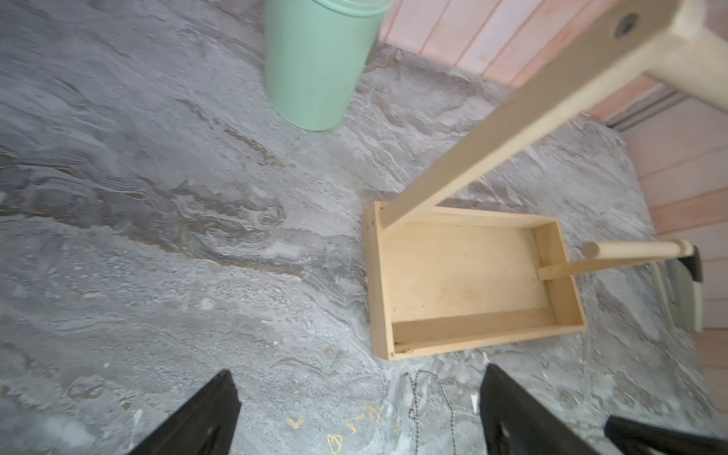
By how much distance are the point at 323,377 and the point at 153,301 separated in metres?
0.163

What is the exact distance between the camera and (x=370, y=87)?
0.363m

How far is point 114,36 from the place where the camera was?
263 millimetres

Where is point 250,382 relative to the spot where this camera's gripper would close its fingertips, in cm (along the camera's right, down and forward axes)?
(-9.4, 7.3, 12.9)

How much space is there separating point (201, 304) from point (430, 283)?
0.242 meters

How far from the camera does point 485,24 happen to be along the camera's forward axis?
1.328 feet

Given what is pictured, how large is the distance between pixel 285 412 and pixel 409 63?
0.462m

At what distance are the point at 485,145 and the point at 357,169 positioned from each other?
0.622 feet

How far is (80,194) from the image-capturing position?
0.217 metres

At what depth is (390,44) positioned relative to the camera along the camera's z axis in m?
0.429

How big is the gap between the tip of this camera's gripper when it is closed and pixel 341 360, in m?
0.176

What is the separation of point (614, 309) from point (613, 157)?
33.3 cm

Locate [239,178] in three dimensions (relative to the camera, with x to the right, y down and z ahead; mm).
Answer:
(-124, -54, 268)

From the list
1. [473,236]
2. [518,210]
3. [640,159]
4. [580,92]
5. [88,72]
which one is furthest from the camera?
[640,159]

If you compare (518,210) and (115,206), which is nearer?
(115,206)

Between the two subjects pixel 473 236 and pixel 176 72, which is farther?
pixel 473 236

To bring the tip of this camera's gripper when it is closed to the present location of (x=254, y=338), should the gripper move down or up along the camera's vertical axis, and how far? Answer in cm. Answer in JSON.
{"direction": "down", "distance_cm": 4.0}

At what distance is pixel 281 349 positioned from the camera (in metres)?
0.240

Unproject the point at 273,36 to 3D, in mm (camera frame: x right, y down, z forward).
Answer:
(-77, -169, 235)

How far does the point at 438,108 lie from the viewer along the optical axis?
1.314 ft

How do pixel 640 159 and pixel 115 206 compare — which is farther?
pixel 640 159

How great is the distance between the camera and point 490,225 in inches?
14.46

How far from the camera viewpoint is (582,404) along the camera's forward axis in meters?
0.348

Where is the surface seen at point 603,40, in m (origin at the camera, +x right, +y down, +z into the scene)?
(0.094, -0.069, 0.097)

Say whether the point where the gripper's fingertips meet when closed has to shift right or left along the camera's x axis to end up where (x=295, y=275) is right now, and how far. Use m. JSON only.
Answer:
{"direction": "left", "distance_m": 0.064}

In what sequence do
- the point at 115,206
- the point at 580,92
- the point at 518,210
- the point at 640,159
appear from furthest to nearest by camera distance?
1. the point at 640,159
2. the point at 518,210
3. the point at 115,206
4. the point at 580,92

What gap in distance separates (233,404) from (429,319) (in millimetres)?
244
